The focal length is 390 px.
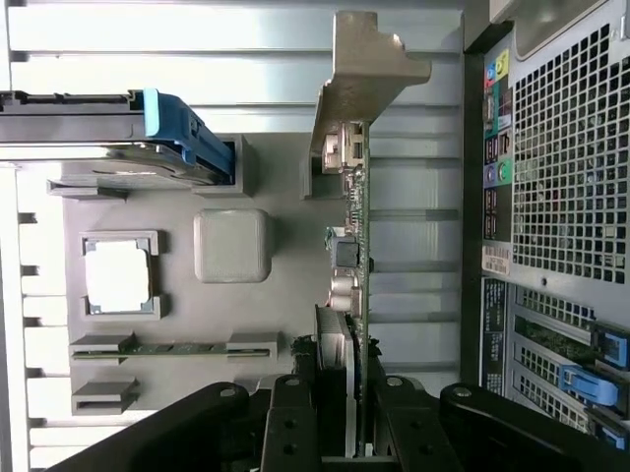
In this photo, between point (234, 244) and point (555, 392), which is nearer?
point (234, 244)

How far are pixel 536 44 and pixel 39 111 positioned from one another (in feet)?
0.808

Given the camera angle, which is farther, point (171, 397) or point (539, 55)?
point (171, 397)

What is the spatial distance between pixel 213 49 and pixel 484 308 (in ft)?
0.912

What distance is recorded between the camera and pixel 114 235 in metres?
0.275

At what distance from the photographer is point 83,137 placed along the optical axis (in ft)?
0.449

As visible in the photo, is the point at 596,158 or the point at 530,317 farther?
the point at 530,317

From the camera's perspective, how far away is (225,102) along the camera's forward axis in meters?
0.289

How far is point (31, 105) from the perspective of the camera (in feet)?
0.446

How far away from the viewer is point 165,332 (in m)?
0.290

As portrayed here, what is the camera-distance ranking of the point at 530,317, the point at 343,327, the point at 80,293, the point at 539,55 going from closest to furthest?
1. the point at 343,327
2. the point at 539,55
3. the point at 530,317
4. the point at 80,293

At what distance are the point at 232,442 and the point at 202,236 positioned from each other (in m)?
0.077

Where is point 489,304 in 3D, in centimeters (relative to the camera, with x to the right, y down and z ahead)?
(12.9, 4.7, 28.3)

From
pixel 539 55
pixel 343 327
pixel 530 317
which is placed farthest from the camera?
pixel 530 317

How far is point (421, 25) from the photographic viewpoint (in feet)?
0.936

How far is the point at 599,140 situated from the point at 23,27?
1.248 feet

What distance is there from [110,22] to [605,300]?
0.357m

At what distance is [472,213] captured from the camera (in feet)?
0.917

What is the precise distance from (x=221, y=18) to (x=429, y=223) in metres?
0.219

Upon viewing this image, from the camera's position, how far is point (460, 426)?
9.7 cm

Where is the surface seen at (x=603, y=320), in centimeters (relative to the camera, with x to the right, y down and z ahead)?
(12.7, 3.5, 16.7)

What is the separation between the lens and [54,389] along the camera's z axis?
300 millimetres

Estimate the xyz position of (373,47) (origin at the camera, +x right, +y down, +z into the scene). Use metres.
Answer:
(0.015, -0.048, 0.095)
